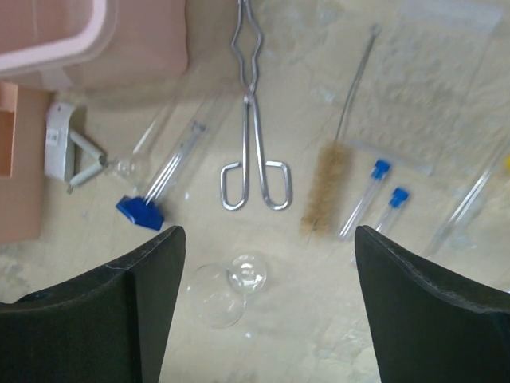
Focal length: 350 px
Query: Sweeping sideways from the photo's centre, which direction gets you to the pink bin near x=127, y=27 before you hit the edge, right or left?
Result: Left.
Query: Which half of the photo should I crop off to keep the brush near x=335, y=152, right or left?
Result: Left.
Query: If the image gets a direction arrow showing which way the gripper must move to reach the brush near x=335, y=152, does it point right or left?
Result: Right.
